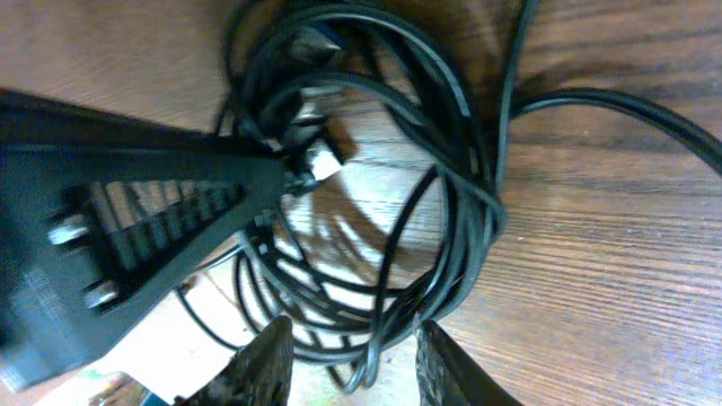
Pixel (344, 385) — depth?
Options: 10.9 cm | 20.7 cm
20.7 cm

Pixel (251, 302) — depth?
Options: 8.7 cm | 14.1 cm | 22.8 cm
22.8 cm

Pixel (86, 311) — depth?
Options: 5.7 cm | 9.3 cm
9.3 cm

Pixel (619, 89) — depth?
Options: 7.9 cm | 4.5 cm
7.9 cm

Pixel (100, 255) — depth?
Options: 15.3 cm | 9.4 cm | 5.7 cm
9.4 cm

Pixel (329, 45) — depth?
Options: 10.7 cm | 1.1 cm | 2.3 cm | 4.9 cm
10.7 cm

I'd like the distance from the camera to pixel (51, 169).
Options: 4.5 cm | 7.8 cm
7.8 cm

